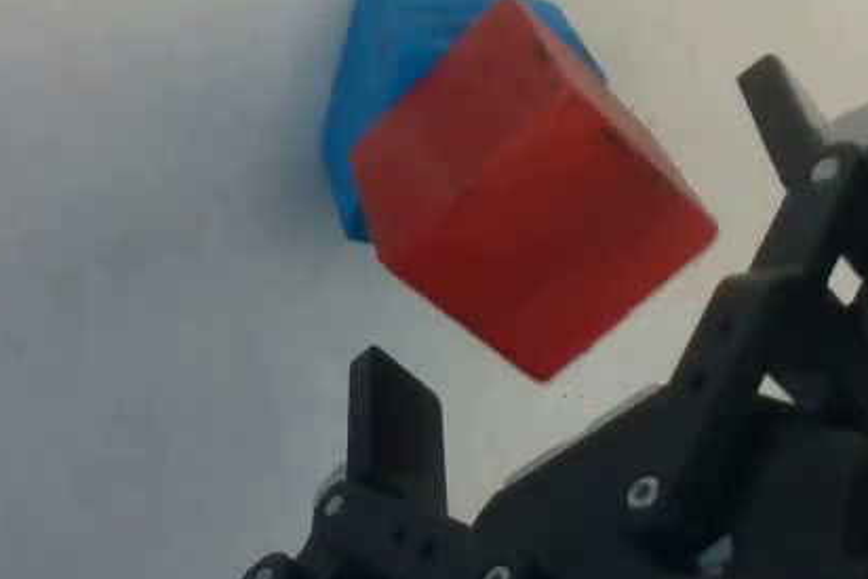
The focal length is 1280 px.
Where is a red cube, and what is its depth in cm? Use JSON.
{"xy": [521, 196], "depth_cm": 23.4}
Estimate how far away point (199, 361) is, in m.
0.366
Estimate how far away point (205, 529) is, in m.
0.407
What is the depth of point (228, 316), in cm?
35.8
